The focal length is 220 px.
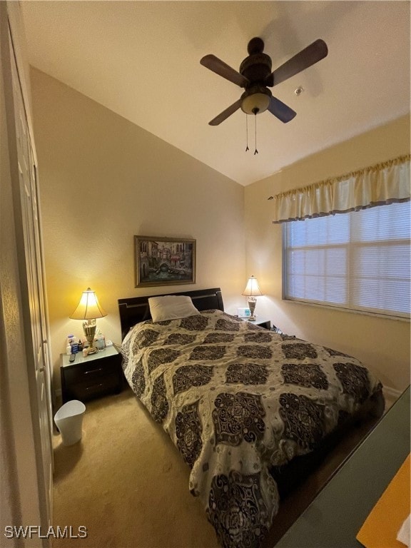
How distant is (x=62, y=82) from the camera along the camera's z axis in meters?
2.39

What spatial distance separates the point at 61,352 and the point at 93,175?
81.5 inches

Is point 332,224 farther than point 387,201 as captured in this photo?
Yes

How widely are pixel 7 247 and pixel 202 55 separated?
7.26 feet

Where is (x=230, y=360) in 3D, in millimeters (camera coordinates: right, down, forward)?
(204, 720, 1824)

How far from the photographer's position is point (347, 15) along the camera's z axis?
57.6 inches

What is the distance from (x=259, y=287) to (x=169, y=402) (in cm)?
247

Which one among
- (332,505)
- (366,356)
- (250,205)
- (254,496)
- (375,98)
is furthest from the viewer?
(250,205)

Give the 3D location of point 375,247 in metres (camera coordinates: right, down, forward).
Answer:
(1.87, -0.29, 2.42)

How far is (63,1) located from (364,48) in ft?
7.31

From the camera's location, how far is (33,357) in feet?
2.45

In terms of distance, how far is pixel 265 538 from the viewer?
3.76ft

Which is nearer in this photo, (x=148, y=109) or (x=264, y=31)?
(x=264, y=31)

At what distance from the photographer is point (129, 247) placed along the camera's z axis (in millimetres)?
2838

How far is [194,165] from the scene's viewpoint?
10.9ft

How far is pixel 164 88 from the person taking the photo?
7.14 feet

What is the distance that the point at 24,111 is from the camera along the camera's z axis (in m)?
1.19

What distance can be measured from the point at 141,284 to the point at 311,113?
106 inches

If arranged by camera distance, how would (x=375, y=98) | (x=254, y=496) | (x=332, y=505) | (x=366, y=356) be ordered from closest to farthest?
1. (x=332, y=505)
2. (x=254, y=496)
3. (x=375, y=98)
4. (x=366, y=356)

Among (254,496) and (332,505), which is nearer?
(332,505)

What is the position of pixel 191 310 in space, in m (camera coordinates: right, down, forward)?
(-0.19, 0.49, 2.96)

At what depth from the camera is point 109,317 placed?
2734mm

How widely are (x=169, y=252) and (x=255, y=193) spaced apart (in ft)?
5.88
